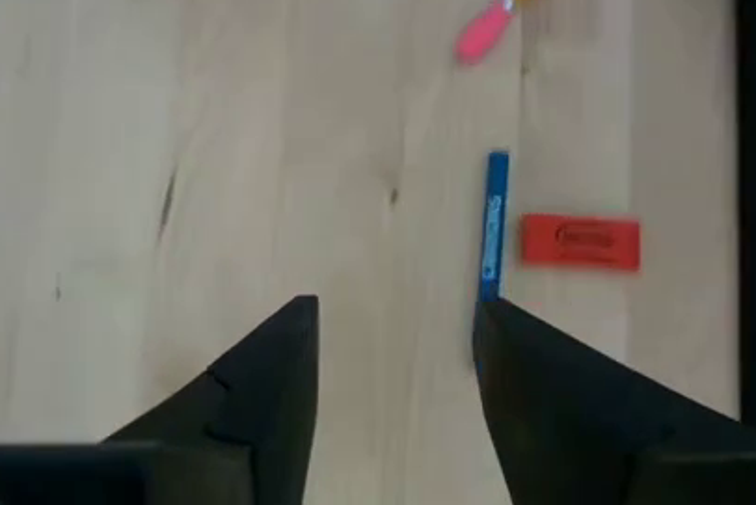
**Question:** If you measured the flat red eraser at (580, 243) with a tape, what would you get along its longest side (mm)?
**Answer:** approximately 50 millimetres

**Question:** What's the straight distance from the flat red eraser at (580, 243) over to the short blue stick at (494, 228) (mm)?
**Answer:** approximately 34 millimetres

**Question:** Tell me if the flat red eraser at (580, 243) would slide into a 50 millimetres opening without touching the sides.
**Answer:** yes

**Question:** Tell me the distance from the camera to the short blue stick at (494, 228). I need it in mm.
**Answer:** approximately 237 millimetres

